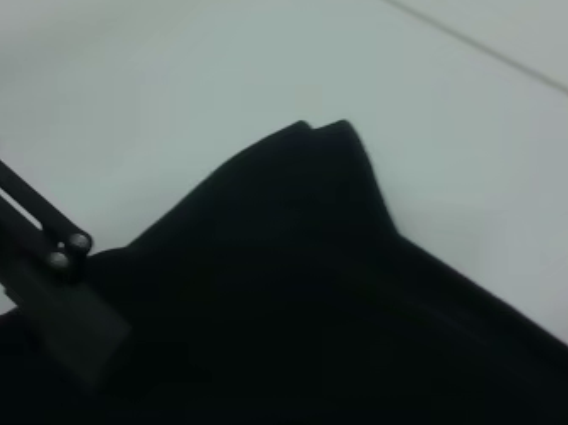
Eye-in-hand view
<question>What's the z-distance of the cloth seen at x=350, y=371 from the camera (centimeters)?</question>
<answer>about 36.9 centimeters</answer>
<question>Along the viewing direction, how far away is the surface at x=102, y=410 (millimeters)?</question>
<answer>about 365 millimeters</answer>
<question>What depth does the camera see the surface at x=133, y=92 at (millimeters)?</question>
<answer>about 553 millimeters</answer>
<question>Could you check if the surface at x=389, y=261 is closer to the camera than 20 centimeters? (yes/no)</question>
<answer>no</answer>
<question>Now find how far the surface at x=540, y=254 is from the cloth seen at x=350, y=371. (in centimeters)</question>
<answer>about 9.7 centimeters</answer>
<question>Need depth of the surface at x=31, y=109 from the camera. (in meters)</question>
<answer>about 0.551 meters</answer>
